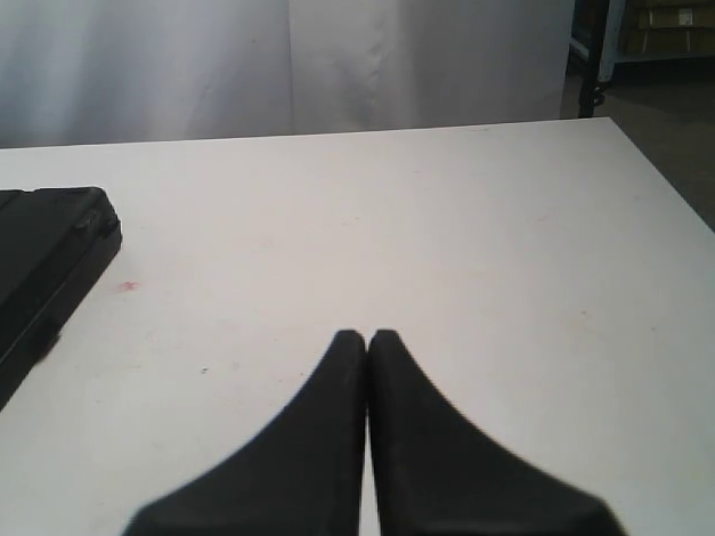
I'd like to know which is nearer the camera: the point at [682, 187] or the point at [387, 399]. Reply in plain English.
The nearer to the camera, of the point at [682, 187] and the point at [387, 399], is the point at [387, 399].
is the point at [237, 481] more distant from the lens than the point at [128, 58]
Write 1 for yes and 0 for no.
0
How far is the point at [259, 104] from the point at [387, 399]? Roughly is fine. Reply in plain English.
In the real scene, the point at [259, 104] and the point at [387, 399] are separated by 79 centimeters, point to point.
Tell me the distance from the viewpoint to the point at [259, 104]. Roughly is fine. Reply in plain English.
The point at [259, 104] is at a depth of 82 centimeters.
